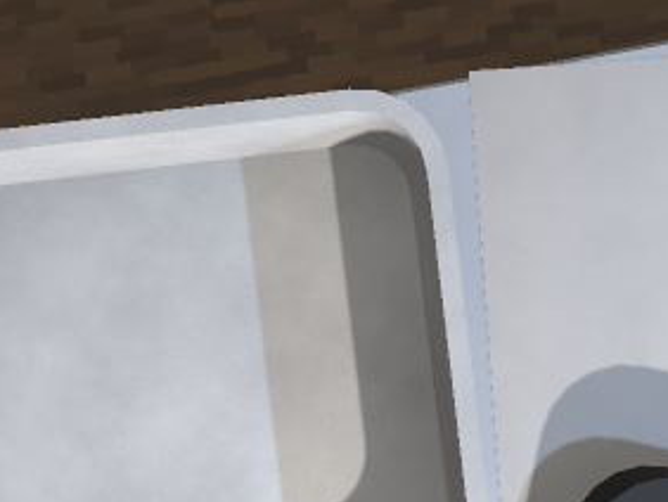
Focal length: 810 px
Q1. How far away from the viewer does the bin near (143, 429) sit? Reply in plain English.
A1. About 31.2 cm.

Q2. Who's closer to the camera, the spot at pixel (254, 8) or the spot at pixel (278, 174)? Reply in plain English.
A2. The spot at pixel (278, 174) is in front.

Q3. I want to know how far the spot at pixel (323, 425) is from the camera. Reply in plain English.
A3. It's roughly 31.1 cm from the lens.

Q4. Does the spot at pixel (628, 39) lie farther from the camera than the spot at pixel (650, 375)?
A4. yep

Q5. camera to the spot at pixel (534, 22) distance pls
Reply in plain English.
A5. The depth is 104.7 cm.

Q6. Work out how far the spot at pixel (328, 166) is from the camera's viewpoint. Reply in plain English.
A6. Looks like 31.6 cm.

